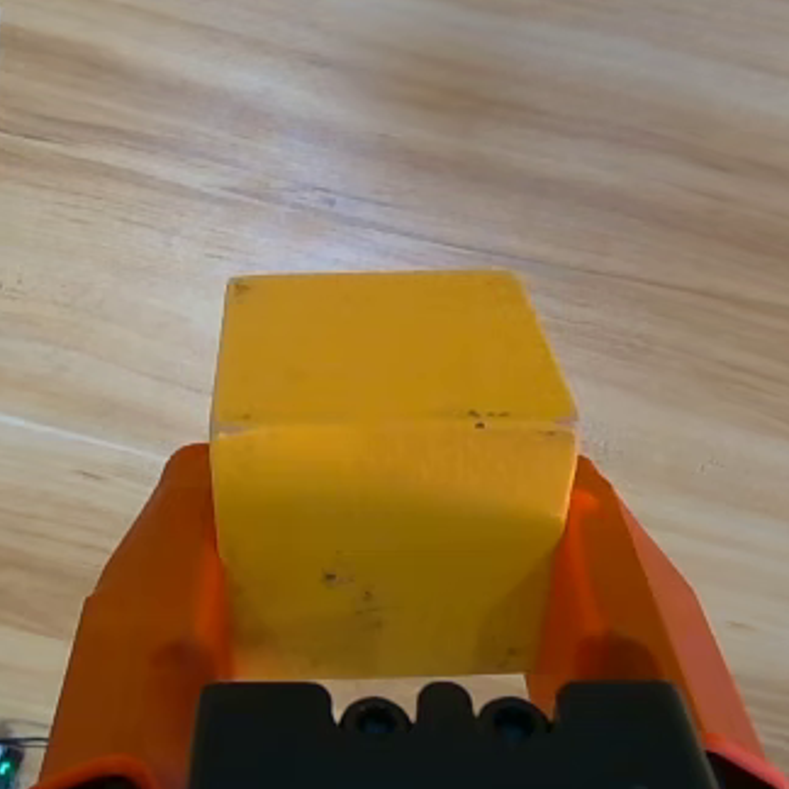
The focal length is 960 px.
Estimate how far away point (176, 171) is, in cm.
28.6
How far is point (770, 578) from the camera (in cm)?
32.9
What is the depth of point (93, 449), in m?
0.33
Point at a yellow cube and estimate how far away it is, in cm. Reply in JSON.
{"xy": [393, 407], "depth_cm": 11.2}
